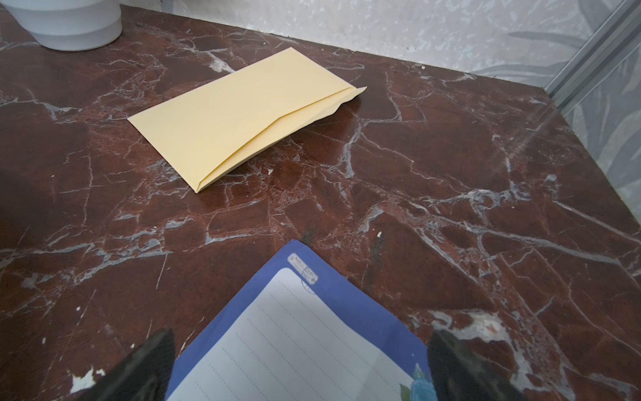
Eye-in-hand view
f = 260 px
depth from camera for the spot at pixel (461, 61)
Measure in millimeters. 409 mm.
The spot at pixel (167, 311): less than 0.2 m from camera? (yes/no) Yes.
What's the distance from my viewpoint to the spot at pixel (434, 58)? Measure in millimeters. 407 mm.
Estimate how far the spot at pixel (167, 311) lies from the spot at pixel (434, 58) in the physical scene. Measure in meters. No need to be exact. 0.46 m.
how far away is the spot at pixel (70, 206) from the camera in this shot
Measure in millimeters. 172 mm.
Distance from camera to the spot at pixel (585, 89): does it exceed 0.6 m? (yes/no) No.
